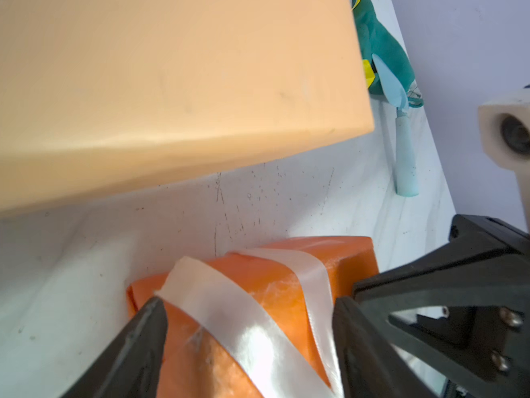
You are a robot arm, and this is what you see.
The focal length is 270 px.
**Should the end effector go left or right so it's aligned with the small bright orange gift box at pixel (202, 376)? Reply in plain English.**
For alignment with the small bright orange gift box at pixel (202, 376), the direction of travel is left.

**How close are the fingertips to the white ribbon at pixel (266, 359), distance-wise? Reply in plain English.**
The gap from the gripper tips to the white ribbon at pixel (266, 359) is around 2.5 cm.

